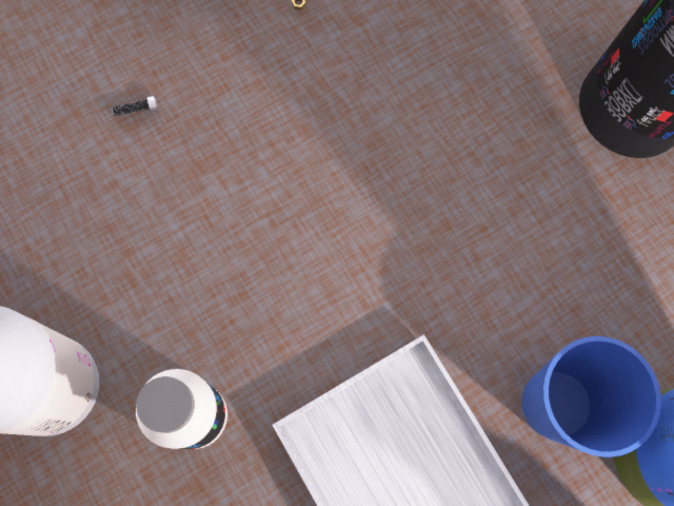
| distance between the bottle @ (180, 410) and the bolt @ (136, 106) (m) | 0.27 |
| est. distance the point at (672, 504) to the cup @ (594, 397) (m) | 0.09 |
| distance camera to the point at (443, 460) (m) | 0.55 |
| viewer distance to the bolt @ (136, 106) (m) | 0.60 |
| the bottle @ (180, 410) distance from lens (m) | 0.43 |
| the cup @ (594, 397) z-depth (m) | 0.55 |
